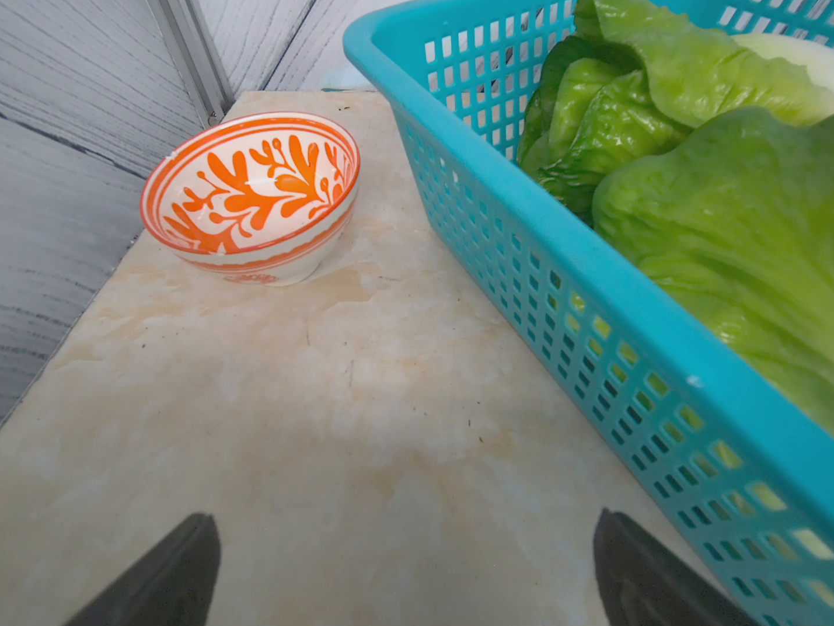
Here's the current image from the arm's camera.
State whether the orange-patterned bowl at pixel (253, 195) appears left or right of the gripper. Left for the orange-patterned bowl at pixel (253, 195).
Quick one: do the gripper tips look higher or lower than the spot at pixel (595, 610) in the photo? In the photo, the gripper tips appear higher than the spot at pixel (595, 610).
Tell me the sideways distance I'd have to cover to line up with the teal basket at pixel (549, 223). Probably 4.1 centimeters to the right.
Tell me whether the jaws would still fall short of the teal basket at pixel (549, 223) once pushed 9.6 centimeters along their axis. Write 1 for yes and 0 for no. 0
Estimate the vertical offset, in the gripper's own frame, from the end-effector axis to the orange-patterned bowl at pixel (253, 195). About 3.3 centimeters up.
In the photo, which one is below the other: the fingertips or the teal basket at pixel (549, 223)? In the photo, the fingertips are below the teal basket at pixel (549, 223).
